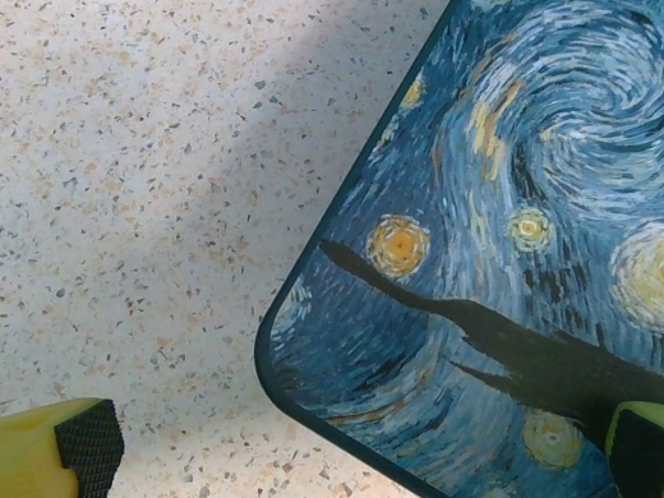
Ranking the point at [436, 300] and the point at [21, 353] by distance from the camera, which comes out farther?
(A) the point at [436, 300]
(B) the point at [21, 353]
(B) the point at [21, 353]
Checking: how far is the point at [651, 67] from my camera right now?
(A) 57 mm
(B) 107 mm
(B) 107 mm
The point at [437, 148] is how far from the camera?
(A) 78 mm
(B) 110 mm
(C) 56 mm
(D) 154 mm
(B) 110 mm
